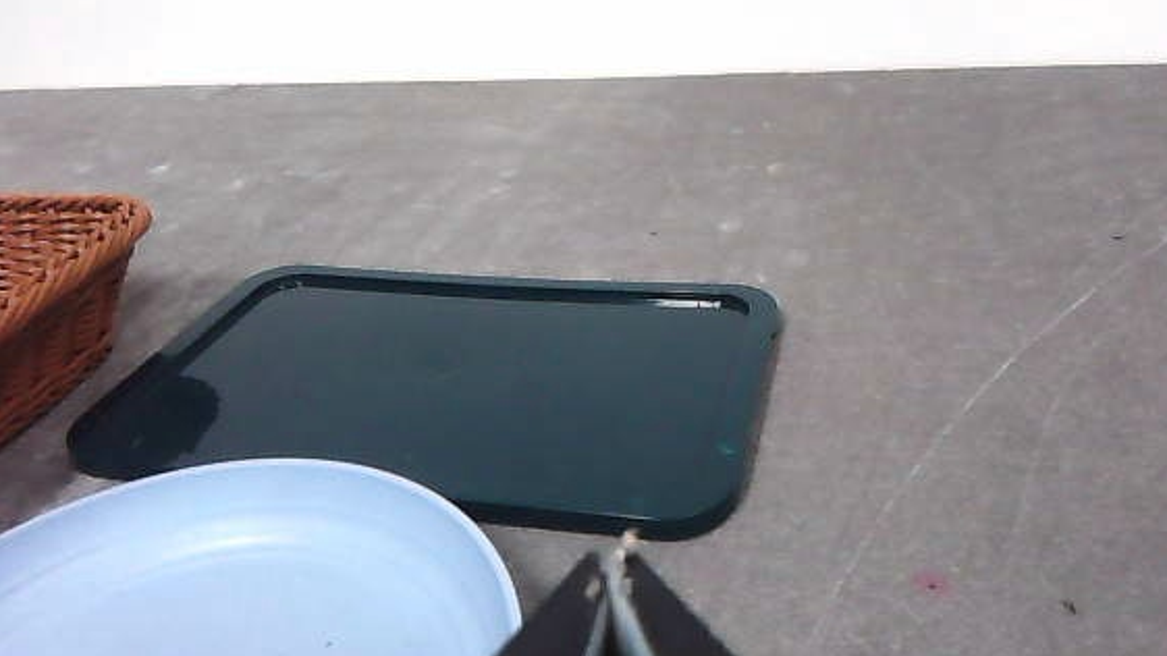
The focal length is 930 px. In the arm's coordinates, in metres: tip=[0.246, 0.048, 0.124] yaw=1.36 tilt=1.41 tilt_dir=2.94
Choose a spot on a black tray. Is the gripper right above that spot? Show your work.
Black tray: pixel (555, 403)
Where the gripper would land: below the image
Offset right in the image ≈ -0.025 m
Offset up in the image ≈ 0.209 m
Image right, in the arm's axes = (cos(yaw), sin(yaw)) = (cos(1.36), sin(1.36)) = (0.209, 0.978)
Image up, in the arm's axes = (-sin(yaw), cos(yaw)) = (-0.978, 0.209)
Move = offset right × image right + offset up × image up = -0.025 × (0.209, 0.978) + 0.209 × (-0.978, 0.209) = (-0.210, 0.019) m
Goal = tip + move = (0.246, 0.048) + (-0.210, 0.019) = (0.036, 0.067) m
Distance to move = √((-0.210)² + 0.019²) = 0.211 m
Lined up (within 0.02 m)? 0.211 ≥ 0.02, so no
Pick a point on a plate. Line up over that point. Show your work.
Plate: pixel (241, 607)
Where the gripper would land: below the image
Offset right in the image ≈ -0.121 m
Offset up in the image ≈ 0.119 m
Image right, in the arm's axes = (cos(yaw), sin(yaw)) = (cos(1.36), sin(1.36)) = (0.209, 0.978)
Image up, in the arm's axes = (-sin(yaw), cos(yaw)) = (-0.978, 0.209)
Move = offset right × image right + offset up × image up = -0.121 × (0.209, 0.978) + 0.119 × (-0.978, 0.209) = (-0.142, -0.093) m
Goal = tip + move = (0.246, 0.048) + (-0.142, -0.093) = (0.104, -0.045) m
Distance to move = √((-0.142)² + (-0.093)²) = 0.170 m
Lined up before the move (within 0.02 m)? 0.170 ≥ 0.02, so no
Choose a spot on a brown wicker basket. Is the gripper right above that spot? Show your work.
Brown wicker basket: pixel (5, 347)
Where the gripper would land: below the image
Offset right in the image ≈ -0.228 m
Offset up in the image ≈ 0.208 m
Image right, in the arm's axes = (cos(yaw), sin(yaw)) = (cos(1.36), sin(1.36)) = (0.209, 0.978)
Image up, in the arm's axes = (-sin(yaw), cos(yaw)) = (-0.978, 0.209)
Move = offset right × image right + offset up × image up = -0.228 × (0.209, 0.978) + 0.208 × (-0.978, 0.209) = (-0.251, -0.180) m
Goal = tip + move = (0.246, 0.048) + (-0.251, -0.180) = (-0.005, -0.132) m
Distance to move = √((-0.251)² + (-0.180)²) = 0.309 m
Lined up (within 0.02 m)? 0.309 ≥ 0.02, so no
